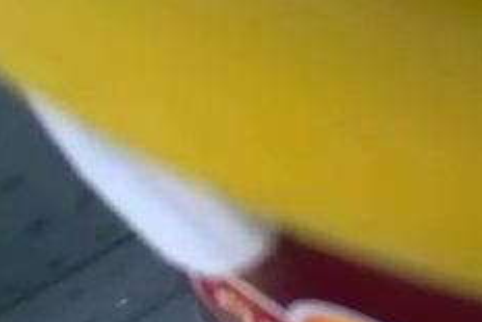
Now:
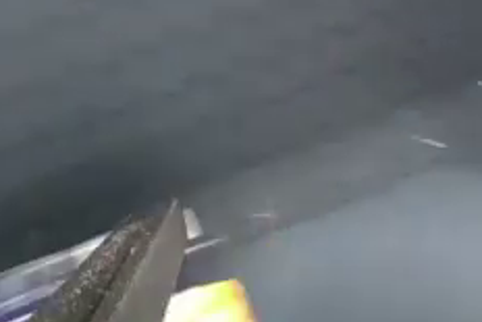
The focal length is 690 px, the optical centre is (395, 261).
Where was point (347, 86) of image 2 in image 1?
[77, 193]
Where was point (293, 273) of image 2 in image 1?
out of view
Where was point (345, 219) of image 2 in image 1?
out of view
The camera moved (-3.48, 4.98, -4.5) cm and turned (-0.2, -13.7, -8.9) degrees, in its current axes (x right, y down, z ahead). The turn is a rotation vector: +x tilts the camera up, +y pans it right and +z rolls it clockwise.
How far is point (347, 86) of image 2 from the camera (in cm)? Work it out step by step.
Same point in image 1: (77, 193)
Lens distortion: small
Corrected for the turn = (77, 193) rotated by (0.2, 13.7, 8.9) degrees = (273, 163)
Shift in y = 163 - 86 = 77 px
Pixels from centre = 163 - 261 = -98 px
Depth = (focal length * move down - pixels from centre * move ahead) / shift = (690 * 4.98 - (-98) * (-4.5)) / 77 = (3436.2 - 441) / 77 = 2995.2 / 77 = 38.9 cm
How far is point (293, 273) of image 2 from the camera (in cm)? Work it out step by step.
Same point in image 1: out of view, so can't triangulate
Estimated depth ≈ 40.8 cm
